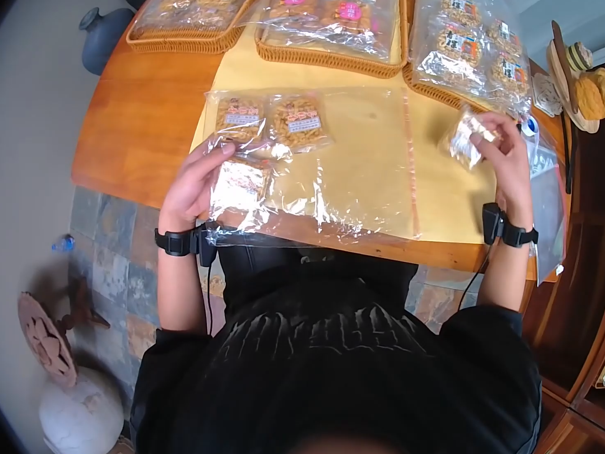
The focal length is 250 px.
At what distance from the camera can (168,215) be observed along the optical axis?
0.319 m

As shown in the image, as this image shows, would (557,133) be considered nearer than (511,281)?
No

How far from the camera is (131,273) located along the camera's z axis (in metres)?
1.099

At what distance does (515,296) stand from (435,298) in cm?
89.3

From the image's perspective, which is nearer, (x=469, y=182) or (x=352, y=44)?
(x=352, y=44)

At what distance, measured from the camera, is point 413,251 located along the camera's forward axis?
15.02 inches

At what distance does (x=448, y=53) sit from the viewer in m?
0.260

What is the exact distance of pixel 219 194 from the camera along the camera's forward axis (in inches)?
12.84

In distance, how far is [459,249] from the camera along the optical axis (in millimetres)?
381

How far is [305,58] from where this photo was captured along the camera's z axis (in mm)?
334

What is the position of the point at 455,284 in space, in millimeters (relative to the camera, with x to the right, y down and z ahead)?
(765, 306, 1095)

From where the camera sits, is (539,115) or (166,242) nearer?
(166,242)

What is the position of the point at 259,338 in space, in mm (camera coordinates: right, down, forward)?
(-56, 135, 286)

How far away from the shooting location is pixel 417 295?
44.77 inches

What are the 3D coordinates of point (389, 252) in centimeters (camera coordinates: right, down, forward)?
(13.6, 4.0, 38.1)

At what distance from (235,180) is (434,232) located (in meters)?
0.309

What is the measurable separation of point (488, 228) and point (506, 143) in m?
0.139

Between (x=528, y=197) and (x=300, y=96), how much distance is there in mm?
365

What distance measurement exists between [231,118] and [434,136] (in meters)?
0.321

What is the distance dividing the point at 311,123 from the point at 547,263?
61.7 cm

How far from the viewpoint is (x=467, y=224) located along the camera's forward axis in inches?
14.55
